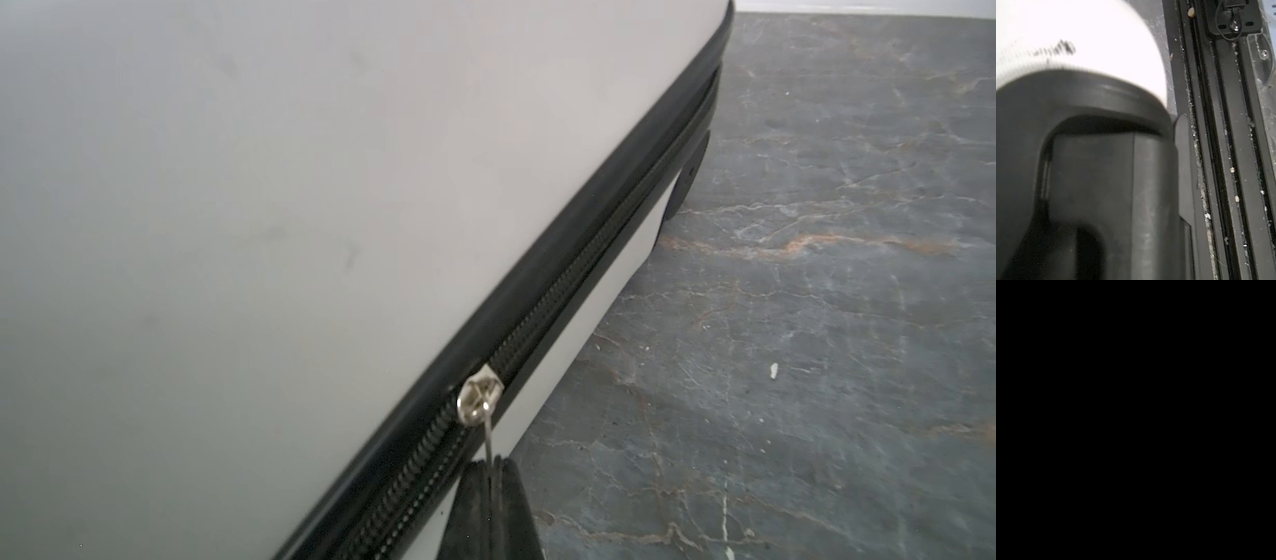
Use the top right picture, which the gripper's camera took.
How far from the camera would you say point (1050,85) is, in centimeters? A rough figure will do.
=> Depth: 8 cm.
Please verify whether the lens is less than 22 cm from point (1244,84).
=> no
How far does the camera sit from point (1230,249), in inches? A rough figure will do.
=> Roughly 11 in.
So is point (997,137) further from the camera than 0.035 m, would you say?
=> yes
